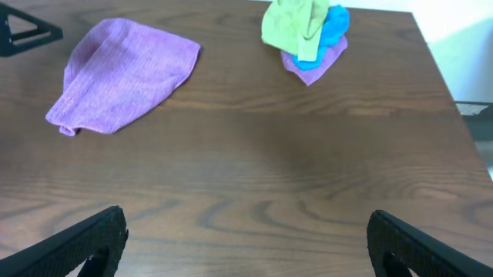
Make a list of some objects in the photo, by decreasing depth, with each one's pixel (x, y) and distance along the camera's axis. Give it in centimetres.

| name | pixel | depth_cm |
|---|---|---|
| blue cloth | [337, 22] | 56.1 |
| purple cloth | [309, 77] | 55.1 |
| green cloth | [294, 27] | 52.4 |
| purple cloth | [122, 68] | 51.6 |

